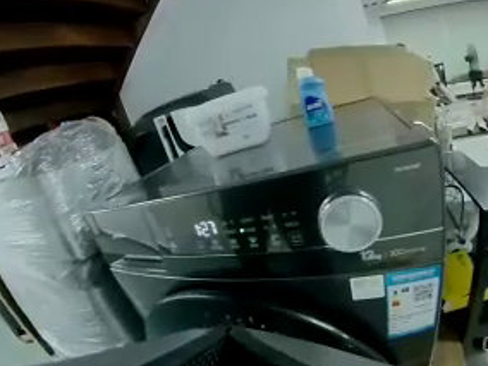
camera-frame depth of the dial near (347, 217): 244 millimetres
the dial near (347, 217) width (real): 64 millimetres
